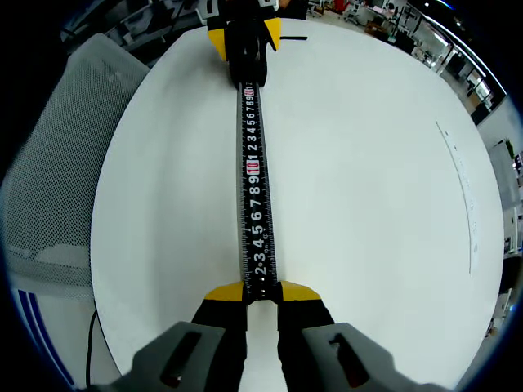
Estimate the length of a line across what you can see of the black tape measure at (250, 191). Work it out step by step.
Real span ~ 2.3 cm
Endpoints: (240, 192), (269, 190)
Span in pixels = sqrt((269 - 240)**2 + (192 - 190)**2) = 29 px
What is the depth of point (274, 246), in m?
0.122
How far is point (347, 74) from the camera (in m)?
0.195
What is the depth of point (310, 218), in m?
0.137
